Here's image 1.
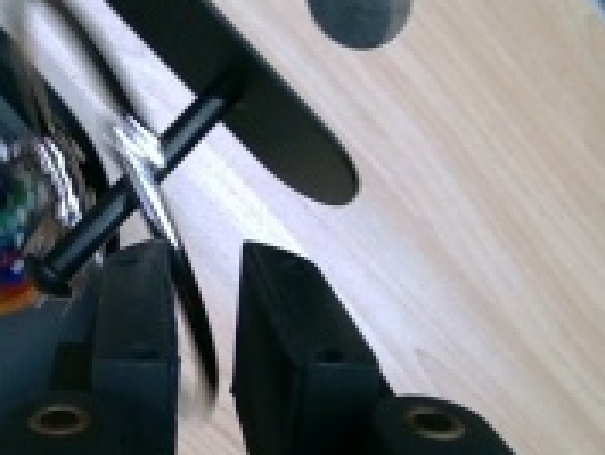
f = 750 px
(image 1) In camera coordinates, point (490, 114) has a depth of 363 mm.
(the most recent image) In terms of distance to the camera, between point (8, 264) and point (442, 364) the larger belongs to point (442, 364).
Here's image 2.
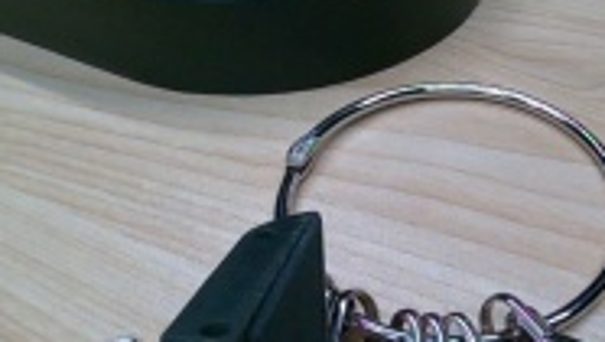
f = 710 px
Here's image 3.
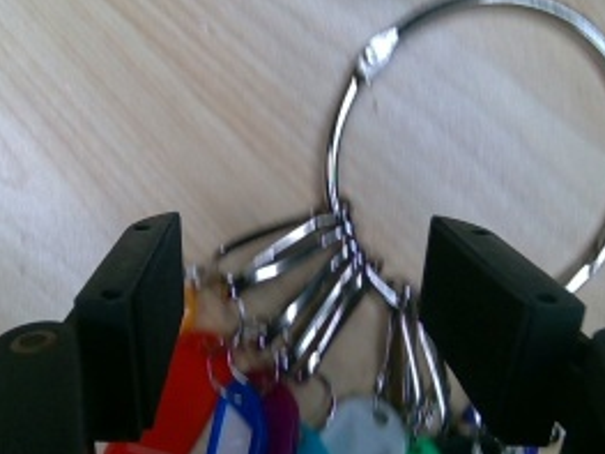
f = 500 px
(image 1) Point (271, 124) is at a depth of 117 mm.
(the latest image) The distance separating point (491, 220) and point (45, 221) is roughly 119 mm.
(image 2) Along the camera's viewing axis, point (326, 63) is 206 mm out.
